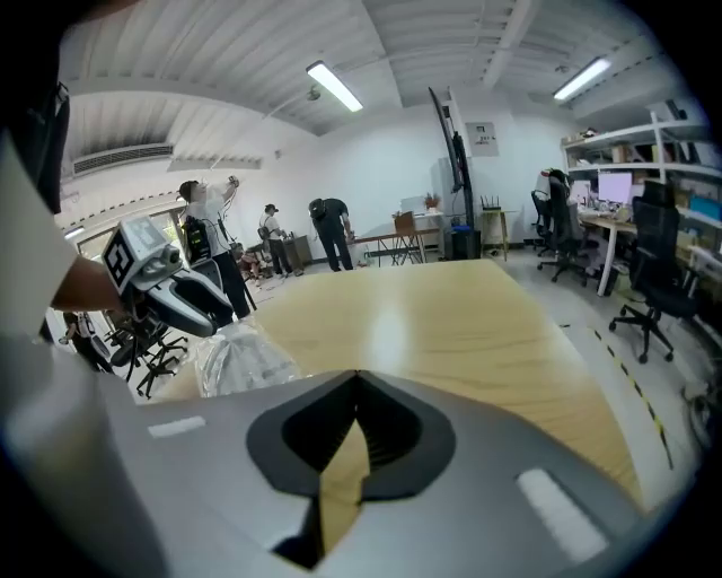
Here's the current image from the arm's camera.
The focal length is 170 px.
**Depth check: which is nearer the camera, the point at (482,388) or the point at (232,152)?**
The point at (482,388)

**i need the depth for the point at (445,142)
No need to be exact. Say it as you would aloud.**
Two hundred eighteen centimetres

**Report the depth value at the point at (396,190). No need to be exact. Say it as you would aloud.**
Two hundred eighty-one centimetres

**Work out how far the point at (420,300) is from the camera's viewpoint. No need to be exact. Say it as you would aloud.**
Thirty centimetres

**need distance the point at (420,300) to the point at (482,388)
No need to be exact. Say it as you would aloud.**
Nineteen centimetres

**how far between the point at (320,289) and the point at (396,190)
No need to be exact. Say it as you would aloud.**
Three hundred four centimetres

**What distance separates the point at (325,146) from the camera? No need to be exact. Say it as you would aloud.**
Two hundred eighty-seven centimetres

